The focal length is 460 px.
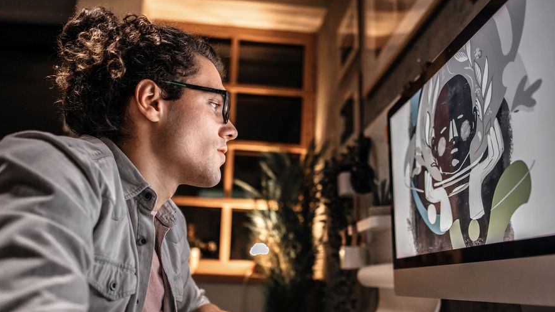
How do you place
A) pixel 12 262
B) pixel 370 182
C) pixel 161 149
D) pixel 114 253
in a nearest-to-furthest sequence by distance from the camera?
1. pixel 12 262
2. pixel 114 253
3. pixel 161 149
4. pixel 370 182

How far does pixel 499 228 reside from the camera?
31.2 inches

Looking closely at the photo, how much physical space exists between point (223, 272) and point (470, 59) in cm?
317

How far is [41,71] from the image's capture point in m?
4.12

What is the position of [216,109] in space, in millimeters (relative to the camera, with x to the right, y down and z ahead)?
(-159, -121, 1203)

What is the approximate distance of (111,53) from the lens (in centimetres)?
114

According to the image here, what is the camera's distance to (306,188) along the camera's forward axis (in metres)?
3.28

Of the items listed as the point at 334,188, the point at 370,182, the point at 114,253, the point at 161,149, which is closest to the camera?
the point at 114,253

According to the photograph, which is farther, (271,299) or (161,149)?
(271,299)

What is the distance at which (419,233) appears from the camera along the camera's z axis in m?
1.16

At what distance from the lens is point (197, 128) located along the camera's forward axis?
45.4 inches

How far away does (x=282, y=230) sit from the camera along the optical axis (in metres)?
3.14

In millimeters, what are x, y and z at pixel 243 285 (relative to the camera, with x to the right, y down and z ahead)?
(-261, 986, 3456)

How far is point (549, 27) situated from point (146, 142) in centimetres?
85

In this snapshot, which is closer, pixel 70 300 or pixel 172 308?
pixel 70 300

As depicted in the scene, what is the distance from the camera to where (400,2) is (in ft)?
6.70

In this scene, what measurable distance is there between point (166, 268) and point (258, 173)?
2.91m

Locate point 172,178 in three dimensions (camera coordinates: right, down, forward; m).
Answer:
(-0.27, 0.06, 1.16)

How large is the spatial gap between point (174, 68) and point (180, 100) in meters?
0.08

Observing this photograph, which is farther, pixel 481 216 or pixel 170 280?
pixel 170 280

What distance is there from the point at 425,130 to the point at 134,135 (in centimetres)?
71

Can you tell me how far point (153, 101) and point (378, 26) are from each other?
62.1 inches

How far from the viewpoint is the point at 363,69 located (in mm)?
2653
